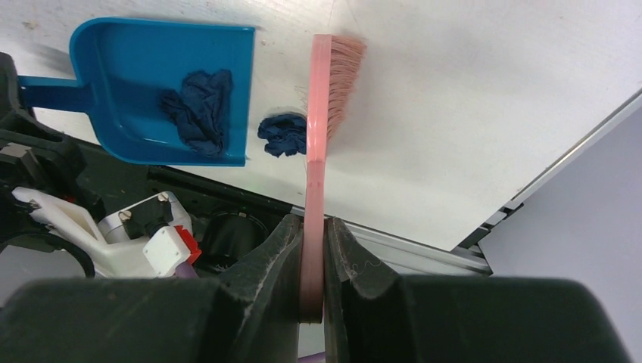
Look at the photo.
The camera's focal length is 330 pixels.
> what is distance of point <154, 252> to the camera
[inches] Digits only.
6.4
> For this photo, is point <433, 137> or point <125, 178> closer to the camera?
point <433, 137>
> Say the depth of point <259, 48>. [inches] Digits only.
9.2
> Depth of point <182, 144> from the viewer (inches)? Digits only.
11.4
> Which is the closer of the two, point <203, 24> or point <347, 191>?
point <203, 24>
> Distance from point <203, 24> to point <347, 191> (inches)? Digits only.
7.5
